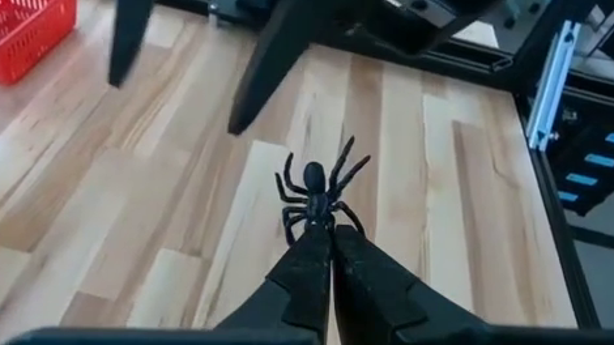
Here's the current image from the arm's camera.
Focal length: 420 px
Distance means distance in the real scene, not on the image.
dist the spot at (197, 101) to the spot at (400, 188)	23.4 cm.
point-to-point distance the spot at (124, 303)–the spot at (200, 15)	40.2 cm.
lens-to-spot at (555, 145) distance	64.3 cm.
the spot at (271, 327) distance from lens	5.9 cm.
the spot at (200, 15) or the spot at (197, 101) in front	The spot at (197, 101).
the spot at (400, 188) z distance from camera	43.2 cm.
